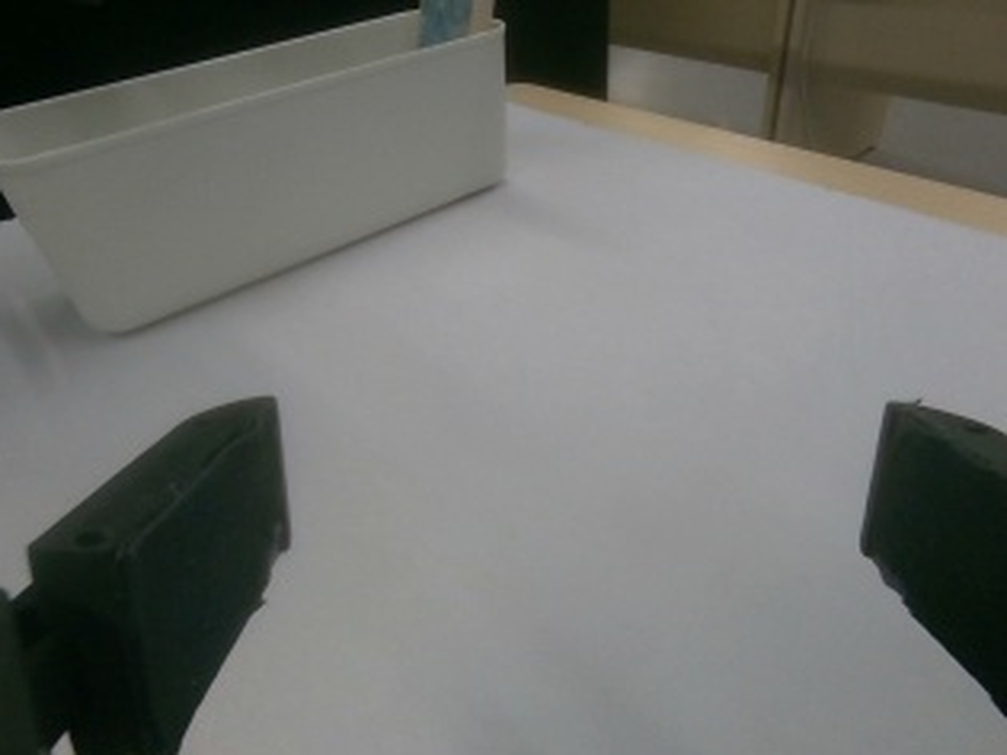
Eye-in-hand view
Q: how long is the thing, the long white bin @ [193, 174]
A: about 25.7 cm
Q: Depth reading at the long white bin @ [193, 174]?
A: about 33.0 cm
